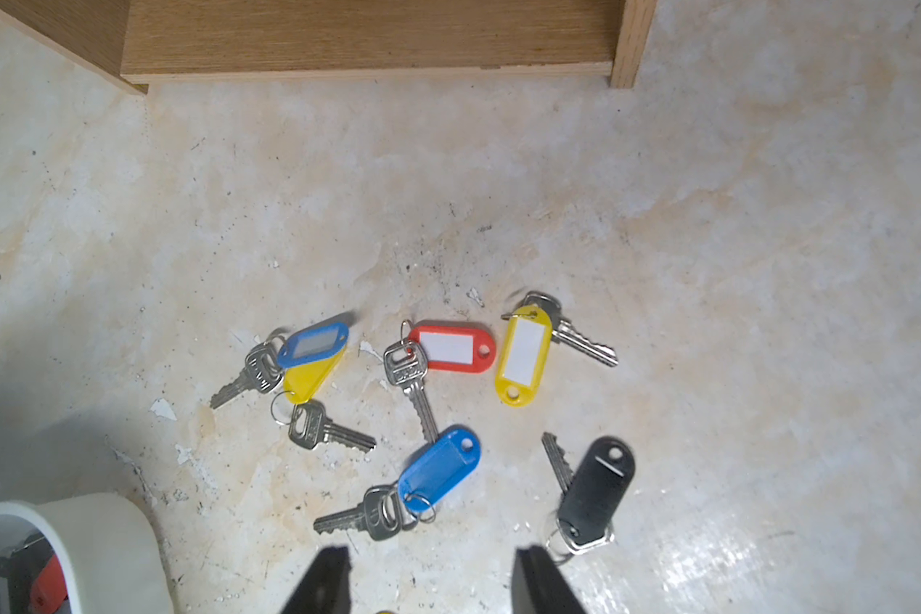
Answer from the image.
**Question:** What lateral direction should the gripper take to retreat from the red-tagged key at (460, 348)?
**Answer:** left

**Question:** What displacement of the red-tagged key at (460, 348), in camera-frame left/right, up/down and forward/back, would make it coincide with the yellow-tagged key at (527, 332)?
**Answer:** right by 0.033 m; up by 0.008 m; back by 0.012 m

